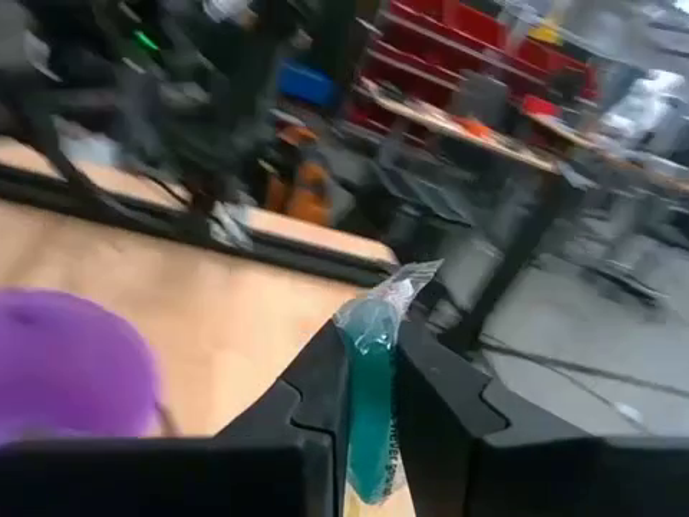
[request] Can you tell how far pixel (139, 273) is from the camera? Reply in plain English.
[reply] Roughly 0.610 metres.
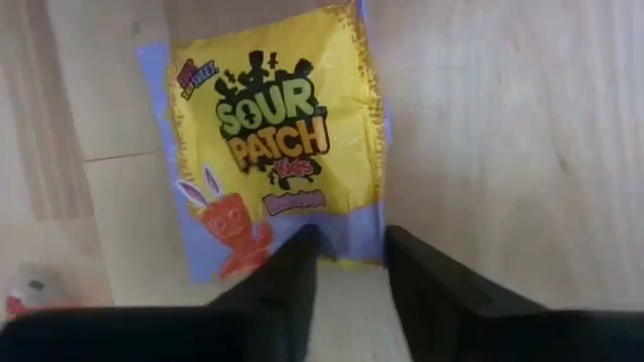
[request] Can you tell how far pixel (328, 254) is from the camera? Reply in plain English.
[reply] Roughly 0.100 metres.
